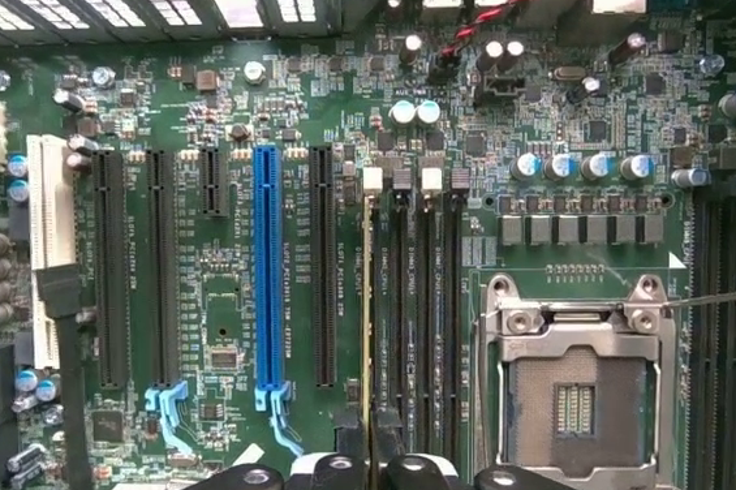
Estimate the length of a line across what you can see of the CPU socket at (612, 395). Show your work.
True size ≈ 6.6 cm
Endpoints: (499, 395), (674, 395)
Apparent size = 674 - 499 = 175 px
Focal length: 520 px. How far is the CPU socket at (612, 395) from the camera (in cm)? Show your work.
Distance = focal length * true size / apparent size = 520 * 6.6 / 175 = 19.6 cm
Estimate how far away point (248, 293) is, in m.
0.197
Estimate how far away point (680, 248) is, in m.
0.191
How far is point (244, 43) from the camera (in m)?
0.193
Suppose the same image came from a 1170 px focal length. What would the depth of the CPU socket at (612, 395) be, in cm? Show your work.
Distance = focal length * true size / apparent size = 1170 * 6.6 / 175 = 44.1 cm
